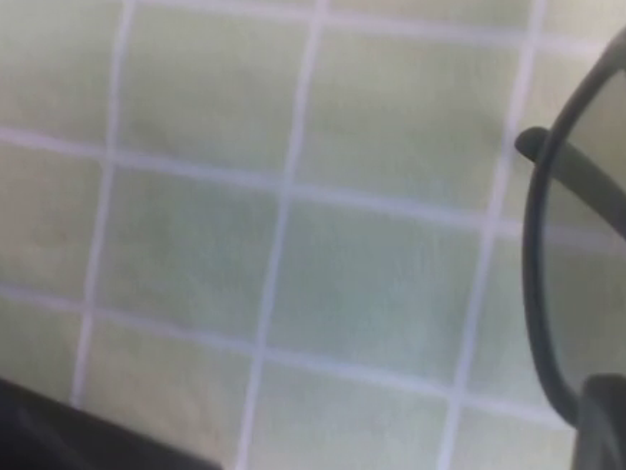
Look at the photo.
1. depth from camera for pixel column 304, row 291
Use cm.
Approx. 20.6 centimetres.
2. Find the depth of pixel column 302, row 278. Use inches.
Approx. 8.1 inches.
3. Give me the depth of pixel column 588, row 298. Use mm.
Approx. 185 millimetres.
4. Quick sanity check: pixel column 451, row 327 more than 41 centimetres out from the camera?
Nope.
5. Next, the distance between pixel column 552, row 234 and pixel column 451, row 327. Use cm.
Approx. 3.0 centimetres.
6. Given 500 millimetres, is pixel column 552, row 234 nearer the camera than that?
Yep.
